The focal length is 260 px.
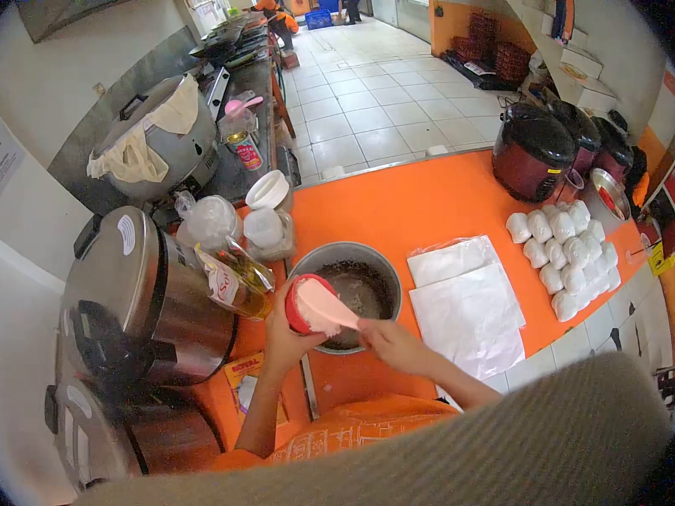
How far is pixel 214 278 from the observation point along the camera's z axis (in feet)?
1.43

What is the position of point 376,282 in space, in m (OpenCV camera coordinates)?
(0.094, 0.069, 0.613)

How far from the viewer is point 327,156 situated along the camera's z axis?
6.647ft

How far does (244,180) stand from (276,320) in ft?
2.35

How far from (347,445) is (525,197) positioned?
81.2 cm

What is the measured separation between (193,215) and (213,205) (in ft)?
0.28

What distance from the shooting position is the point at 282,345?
0.36 m

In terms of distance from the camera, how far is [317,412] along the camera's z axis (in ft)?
1.68

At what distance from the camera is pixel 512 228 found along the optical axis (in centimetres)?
60.9

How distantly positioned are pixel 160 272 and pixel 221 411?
0.42m

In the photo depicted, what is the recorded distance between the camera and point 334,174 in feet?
2.71

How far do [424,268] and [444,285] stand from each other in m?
0.07

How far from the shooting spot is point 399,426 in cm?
23.9

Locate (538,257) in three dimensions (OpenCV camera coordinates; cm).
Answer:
(54.5, 1.4, 54.6)

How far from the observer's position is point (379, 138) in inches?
80.21

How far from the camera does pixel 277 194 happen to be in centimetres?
67.6

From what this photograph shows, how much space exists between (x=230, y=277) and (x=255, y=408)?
258 millimetres

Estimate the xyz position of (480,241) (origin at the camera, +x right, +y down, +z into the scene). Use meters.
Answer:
(0.385, -0.029, 0.622)
